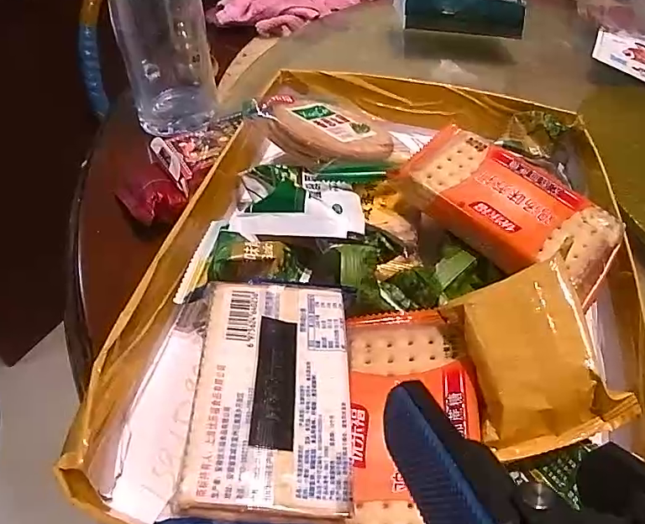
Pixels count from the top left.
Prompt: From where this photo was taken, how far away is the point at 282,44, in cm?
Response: ~56.9 centimetres.

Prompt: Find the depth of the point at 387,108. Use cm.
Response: ~35.9 centimetres.

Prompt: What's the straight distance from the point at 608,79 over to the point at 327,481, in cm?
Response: ~58.5 centimetres.

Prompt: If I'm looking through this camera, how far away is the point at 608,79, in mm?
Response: ~527 millimetres.

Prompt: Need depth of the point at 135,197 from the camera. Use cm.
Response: ~34.8 centimetres.

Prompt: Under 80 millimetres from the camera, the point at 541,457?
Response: No.

